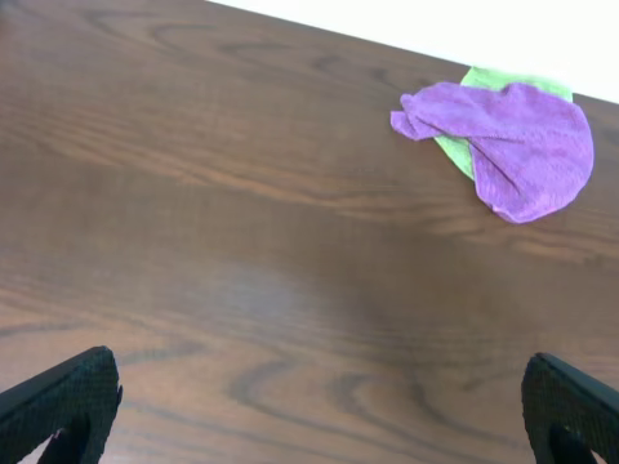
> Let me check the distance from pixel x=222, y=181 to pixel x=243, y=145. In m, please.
It comes to 0.061 m.
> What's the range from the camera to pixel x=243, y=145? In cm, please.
Its depth is about 51.8 cm.
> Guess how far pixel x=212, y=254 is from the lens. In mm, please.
439 mm.
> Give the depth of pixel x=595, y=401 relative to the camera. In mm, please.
That's 70 mm.
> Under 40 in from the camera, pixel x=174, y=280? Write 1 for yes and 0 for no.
1
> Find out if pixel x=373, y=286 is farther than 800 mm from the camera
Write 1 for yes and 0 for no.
0
